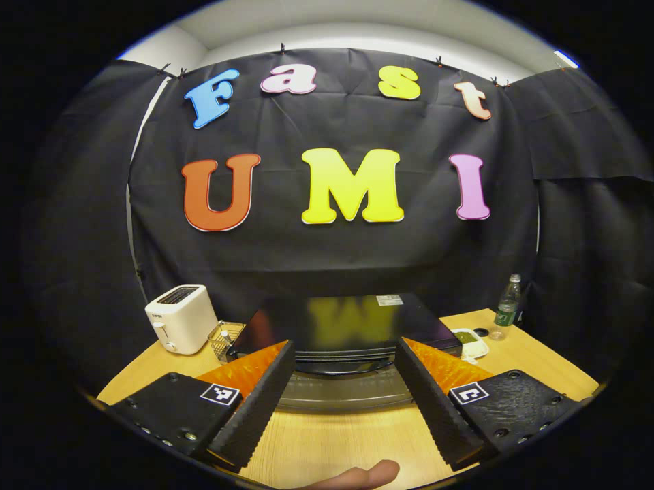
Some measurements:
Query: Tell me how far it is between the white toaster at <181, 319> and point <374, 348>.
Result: I'd say 16.9 inches.
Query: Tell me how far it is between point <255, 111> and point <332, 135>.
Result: I'd say 12.2 inches.
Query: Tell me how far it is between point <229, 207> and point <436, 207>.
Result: I'd say 26.8 inches.
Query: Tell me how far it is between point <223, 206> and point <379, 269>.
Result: I'd say 22.1 inches.
